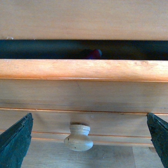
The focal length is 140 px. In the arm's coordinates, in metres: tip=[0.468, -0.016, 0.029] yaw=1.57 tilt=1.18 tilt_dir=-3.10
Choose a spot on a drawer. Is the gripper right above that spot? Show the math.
Drawer: at (76, 69)
Where the gripper would land: (87, 117)
Offset right in the picture ≈ -0.004 m
Offset up in the picture ≈ 0.004 m
Picture right, in the arm's axes = (cos(yaw), sin(yaw)) = (cos(1.57), sin(1.57)) = (0.001, 1.000)
Picture up, in the arm's axes = (-sin(yaw), cos(yaw)) = (-1.000, 0.001)
Move = offset right · picture right + offset up · picture up = -0.004 · (0.001, 1.000) + 0.004 · (-1.000, 0.001) = (-0.004, -0.004) m
New position = tip + move = (0.468, -0.016) + (-0.004, -0.004) = (0.464, -0.020) m
Distance to move = √((-0.004)² + (-0.004)²) = 0.006 m
Lined up (within 0.02 m)? 0.006 < 0.02, so yes
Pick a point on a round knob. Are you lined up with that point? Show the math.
Round knob: at (78, 138)
Where the gripper would land: (87, 117)
Offset right in the picture ≈ -0.008 m
Offset up in the picture ≈ -0.008 m
Picture right, in the arm's axes = (cos(yaw), sin(yaw)) = (cos(1.57), sin(1.57)) = (0.001, 1.000)
Picture up, in the arm's axes = (-sin(yaw), cos(yaw)) = (-1.000, 0.001)
Move = offset right · picture right + offset up · picture up = -0.008 · (0.001, 1.000) + (-0.008) · (-1.000, 0.001) = (0.008, -0.008) m
New position = tip + move = (0.468, -0.016) + (0.008, -0.008) = (0.476, -0.024) m
Distance to move = √(0.008² + (-0.008)²) = 0.011 m
Lined up (within 0.02 m)? 0.011 < 0.02, so yes
